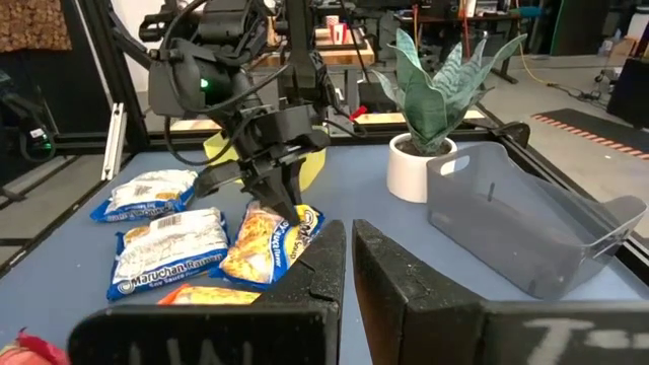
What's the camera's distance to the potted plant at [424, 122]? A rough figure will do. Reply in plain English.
I'd estimate 438 millimeters.
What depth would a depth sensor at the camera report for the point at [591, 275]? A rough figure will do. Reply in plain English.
Its depth is about 346 millimeters.
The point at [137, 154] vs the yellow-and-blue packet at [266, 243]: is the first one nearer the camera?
no
